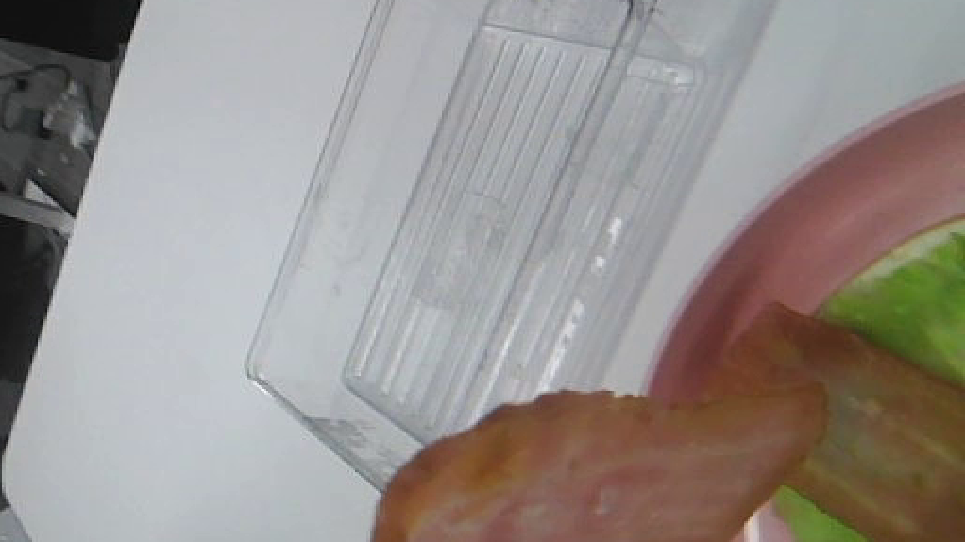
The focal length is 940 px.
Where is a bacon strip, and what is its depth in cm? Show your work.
Location: (886, 467)
Edge pixels: (821, 509), (917, 366)
Span in pixels = sqrt((917 - 821)**2 + (509 - 366)**2) = 172 px
Physical span ~ 4.2 cm
Depth = focal length * physical span / span in pixels = 940 * 4.2 / 172 = 23.0 cm
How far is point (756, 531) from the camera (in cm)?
28.2
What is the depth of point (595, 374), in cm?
34.4
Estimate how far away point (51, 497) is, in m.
0.69
